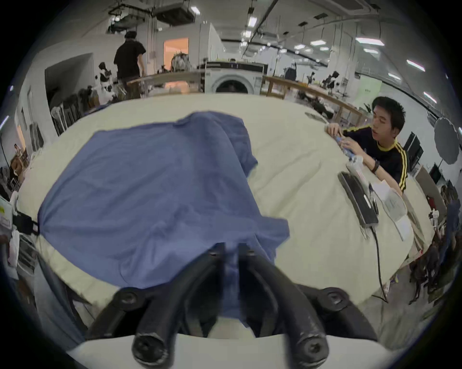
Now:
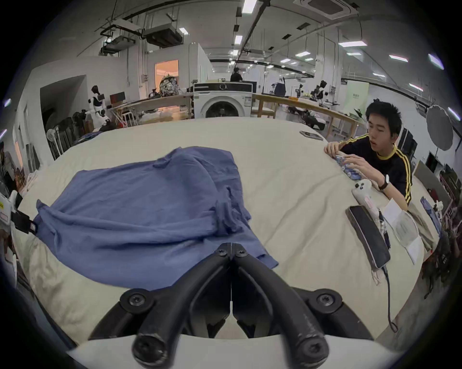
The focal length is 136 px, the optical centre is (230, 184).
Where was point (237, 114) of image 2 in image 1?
[246, 92]
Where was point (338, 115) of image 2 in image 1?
[347, 106]
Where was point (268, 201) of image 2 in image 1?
[272, 156]
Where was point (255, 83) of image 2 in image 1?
[266, 65]
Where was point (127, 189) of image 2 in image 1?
[148, 143]
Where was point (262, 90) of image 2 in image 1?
[273, 73]
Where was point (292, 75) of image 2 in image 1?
[305, 61]
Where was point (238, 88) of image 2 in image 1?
[249, 68]
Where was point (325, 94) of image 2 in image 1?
[336, 84]
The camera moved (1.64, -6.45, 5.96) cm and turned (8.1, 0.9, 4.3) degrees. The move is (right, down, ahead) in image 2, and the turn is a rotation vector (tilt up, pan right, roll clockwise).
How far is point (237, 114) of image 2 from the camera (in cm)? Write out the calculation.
Same point in image 1: (246, 92)
Lens distortion: too large to triangulate
Estimated depth ≈ 132.9 cm
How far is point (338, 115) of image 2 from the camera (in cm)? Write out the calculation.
Same point in image 1: (347, 106)
Lens distortion: too large to triangulate
Estimated depth ≈ 126.1 cm
